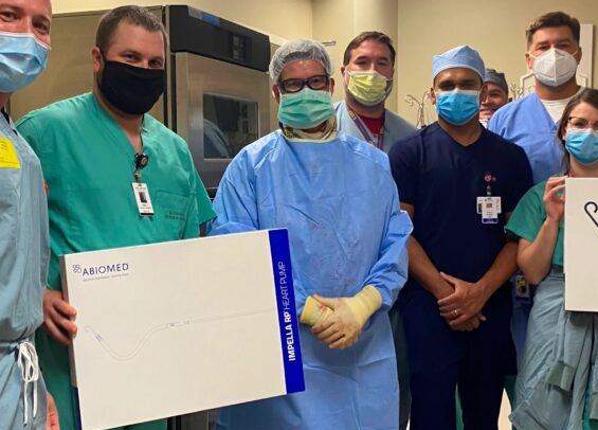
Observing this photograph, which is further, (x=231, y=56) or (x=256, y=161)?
(x=231, y=56)

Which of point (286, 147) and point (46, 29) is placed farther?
point (286, 147)

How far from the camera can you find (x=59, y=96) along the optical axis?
2.70 metres

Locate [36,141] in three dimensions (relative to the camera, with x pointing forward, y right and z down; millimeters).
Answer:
(1744, -582, -163)

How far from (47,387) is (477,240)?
131 centimetres

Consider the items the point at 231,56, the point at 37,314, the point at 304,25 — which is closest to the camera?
the point at 37,314

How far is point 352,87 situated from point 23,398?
4.95 feet

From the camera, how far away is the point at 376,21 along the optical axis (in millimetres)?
6084

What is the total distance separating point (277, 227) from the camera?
1987mm

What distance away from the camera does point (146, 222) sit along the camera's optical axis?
5.88 ft

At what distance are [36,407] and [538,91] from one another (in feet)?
6.43

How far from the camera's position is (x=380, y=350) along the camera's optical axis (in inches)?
79.8

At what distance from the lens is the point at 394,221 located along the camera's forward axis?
2.11m

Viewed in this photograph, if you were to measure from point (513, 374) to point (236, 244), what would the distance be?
4.00ft

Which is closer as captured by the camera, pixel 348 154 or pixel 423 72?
pixel 348 154

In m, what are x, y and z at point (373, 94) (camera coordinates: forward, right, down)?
(2.51, 0.24, -0.39)

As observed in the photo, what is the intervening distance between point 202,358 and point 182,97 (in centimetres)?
94

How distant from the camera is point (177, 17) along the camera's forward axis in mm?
2361

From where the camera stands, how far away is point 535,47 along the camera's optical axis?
2.68 m

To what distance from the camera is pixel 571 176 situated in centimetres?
227

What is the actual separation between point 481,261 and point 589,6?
448 centimetres

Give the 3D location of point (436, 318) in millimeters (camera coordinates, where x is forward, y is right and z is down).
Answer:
(2328, 417, 313)

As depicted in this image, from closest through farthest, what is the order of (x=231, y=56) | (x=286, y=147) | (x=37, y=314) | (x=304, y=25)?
(x=37, y=314), (x=286, y=147), (x=231, y=56), (x=304, y=25)
